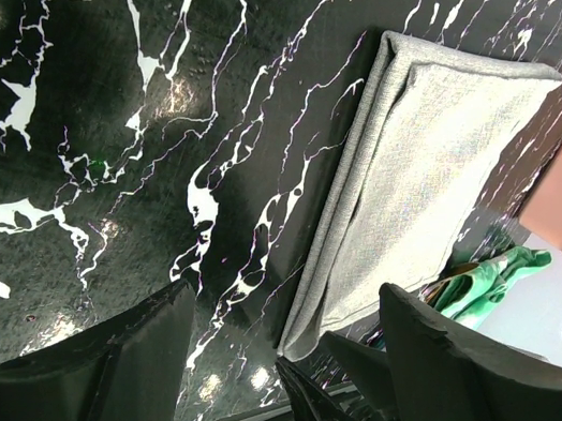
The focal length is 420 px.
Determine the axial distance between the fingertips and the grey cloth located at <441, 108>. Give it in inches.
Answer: 6.3
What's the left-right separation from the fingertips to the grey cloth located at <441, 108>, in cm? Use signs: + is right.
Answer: +9.8
